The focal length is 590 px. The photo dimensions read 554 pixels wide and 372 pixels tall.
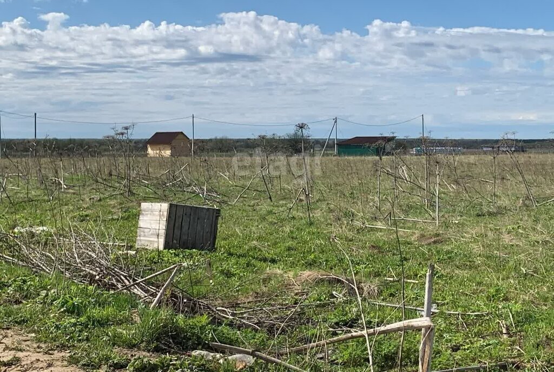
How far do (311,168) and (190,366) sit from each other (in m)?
18.8

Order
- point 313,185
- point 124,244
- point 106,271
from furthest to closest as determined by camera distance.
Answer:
1. point 313,185
2. point 124,244
3. point 106,271

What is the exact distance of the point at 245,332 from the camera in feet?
16.4

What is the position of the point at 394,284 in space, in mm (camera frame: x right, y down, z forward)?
(1388, 1164, 6965)

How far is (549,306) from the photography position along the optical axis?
19.5 ft

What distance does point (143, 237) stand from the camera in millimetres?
9312

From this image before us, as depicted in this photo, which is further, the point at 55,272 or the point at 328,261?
the point at 328,261

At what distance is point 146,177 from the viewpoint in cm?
1991

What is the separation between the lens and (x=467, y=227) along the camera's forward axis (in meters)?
10.8

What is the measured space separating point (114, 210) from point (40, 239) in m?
6.24

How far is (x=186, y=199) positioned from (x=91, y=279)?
9700 mm

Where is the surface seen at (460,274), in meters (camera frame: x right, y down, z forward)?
(2.33, 1.12, 7.46)

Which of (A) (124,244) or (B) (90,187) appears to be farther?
(B) (90,187)

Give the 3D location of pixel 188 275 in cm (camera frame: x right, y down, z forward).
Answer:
(-109, 110, 725)

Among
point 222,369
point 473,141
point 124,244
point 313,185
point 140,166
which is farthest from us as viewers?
point 473,141

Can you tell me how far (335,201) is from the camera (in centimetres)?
1450

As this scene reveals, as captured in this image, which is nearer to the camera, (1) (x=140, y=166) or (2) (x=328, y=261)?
(2) (x=328, y=261)

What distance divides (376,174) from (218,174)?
5.77 meters

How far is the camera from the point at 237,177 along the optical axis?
21.9 meters

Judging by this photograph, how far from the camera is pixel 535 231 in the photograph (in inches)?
390

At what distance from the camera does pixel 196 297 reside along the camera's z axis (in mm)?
6125

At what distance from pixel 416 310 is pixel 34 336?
11.2ft

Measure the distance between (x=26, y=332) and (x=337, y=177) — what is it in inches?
662
